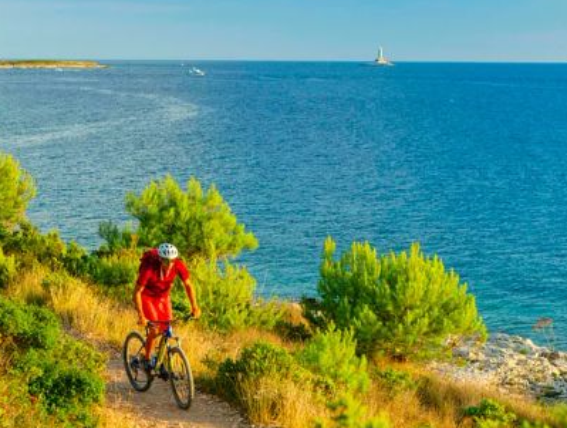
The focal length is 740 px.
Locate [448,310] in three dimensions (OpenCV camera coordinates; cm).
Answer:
(382, 225, 1734)

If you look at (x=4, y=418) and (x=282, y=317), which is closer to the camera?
(x=4, y=418)

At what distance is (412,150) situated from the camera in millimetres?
72725

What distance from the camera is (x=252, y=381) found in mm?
10065

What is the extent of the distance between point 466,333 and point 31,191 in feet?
55.1

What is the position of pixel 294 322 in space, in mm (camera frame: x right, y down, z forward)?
(316, 3032, 20774)

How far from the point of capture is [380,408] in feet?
35.6

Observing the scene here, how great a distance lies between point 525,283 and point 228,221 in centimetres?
1677

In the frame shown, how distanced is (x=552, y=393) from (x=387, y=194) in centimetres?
3139

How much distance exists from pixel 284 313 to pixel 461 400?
847 centimetres

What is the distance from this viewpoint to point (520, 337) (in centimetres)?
2503

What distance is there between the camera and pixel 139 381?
10.4 metres

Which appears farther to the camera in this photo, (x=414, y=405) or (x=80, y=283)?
(x=80, y=283)

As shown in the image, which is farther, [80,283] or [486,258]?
[486,258]

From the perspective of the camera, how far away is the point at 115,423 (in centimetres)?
861

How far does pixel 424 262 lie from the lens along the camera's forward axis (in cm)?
1749

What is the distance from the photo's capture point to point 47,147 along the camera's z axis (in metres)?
64.6

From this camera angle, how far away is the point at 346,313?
17045mm

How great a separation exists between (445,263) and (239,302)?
1896cm

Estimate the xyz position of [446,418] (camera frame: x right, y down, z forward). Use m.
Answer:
(2.50, 3.13, 11.36)

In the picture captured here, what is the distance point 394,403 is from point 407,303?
572cm

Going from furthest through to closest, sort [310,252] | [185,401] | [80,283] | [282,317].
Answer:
[310,252] → [282,317] → [80,283] → [185,401]

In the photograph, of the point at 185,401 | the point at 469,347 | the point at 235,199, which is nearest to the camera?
the point at 185,401
